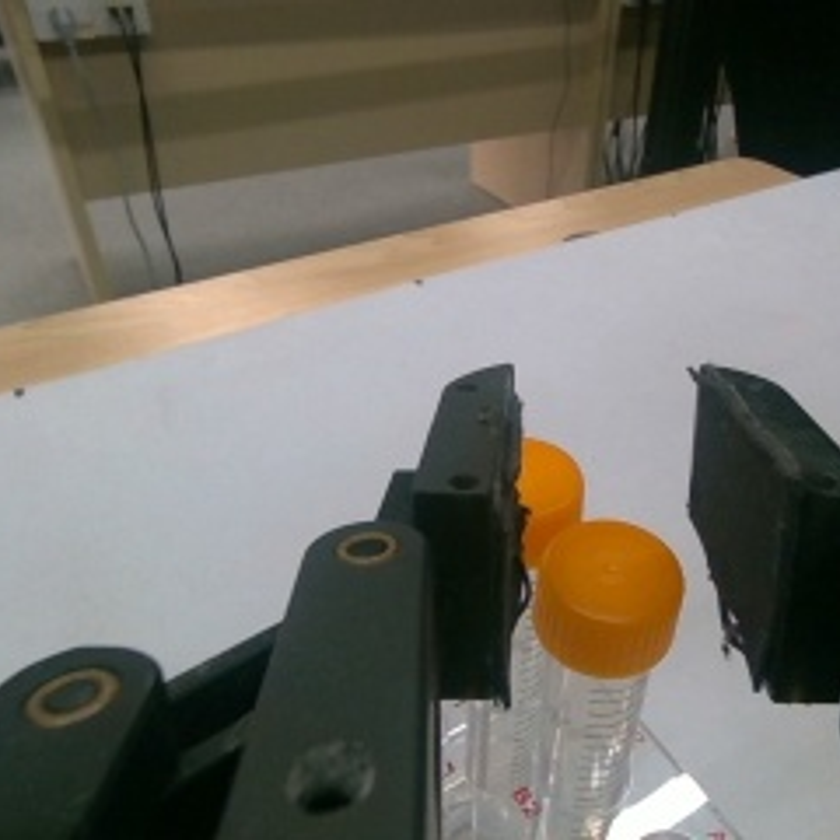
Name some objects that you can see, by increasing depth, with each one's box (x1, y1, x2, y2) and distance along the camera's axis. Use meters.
plastic tube with orange cap: [532, 518, 682, 840]; 0.103 m
plastic tube with orange cap: [444, 438, 584, 840]; 0.142 m

